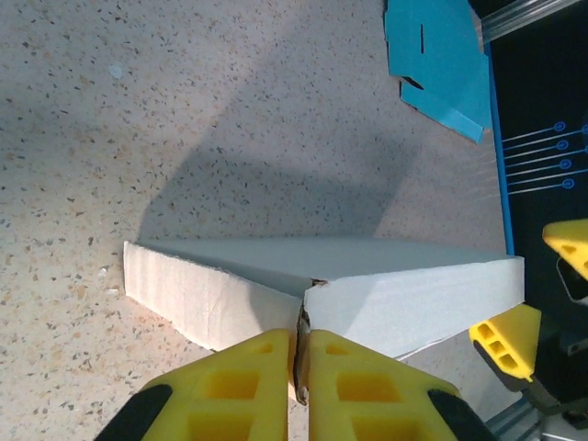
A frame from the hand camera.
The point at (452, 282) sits 14 cm from the camera.
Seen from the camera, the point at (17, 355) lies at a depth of 15 cm.
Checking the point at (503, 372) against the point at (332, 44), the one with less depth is the point at (503, 372).
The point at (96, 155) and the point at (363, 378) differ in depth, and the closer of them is the point at (363, 378).
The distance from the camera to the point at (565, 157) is 64 cm.
